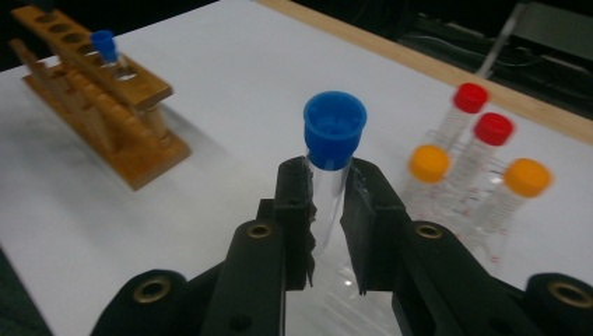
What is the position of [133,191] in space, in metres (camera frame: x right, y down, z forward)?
(-0.155, 0.022, 0.288)

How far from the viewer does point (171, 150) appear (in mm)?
306

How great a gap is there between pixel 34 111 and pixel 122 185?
17.3 centimetres

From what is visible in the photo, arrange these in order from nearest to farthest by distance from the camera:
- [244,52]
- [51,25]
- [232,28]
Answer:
[51,25]
[244,52]
[232,28]

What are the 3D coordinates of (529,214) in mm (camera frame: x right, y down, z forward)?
(229, 47, 297)

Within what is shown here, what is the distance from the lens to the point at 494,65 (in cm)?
166.2

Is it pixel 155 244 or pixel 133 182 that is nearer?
pixel 155 244

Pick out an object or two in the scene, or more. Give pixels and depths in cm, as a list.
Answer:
- blue-capped tube [332,150]: 7.0 cm

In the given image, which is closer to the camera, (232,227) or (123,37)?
(232,227)

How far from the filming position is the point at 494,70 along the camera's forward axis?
1651 mm

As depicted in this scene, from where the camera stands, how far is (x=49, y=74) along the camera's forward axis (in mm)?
286

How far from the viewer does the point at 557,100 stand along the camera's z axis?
149.8cm

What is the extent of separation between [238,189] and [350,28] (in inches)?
17.18

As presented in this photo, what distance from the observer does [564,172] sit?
334mm

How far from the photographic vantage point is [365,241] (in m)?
0.078

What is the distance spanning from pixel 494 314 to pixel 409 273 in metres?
0.023

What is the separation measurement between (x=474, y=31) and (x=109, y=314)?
2376 millimetres

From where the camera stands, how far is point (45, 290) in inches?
8.87
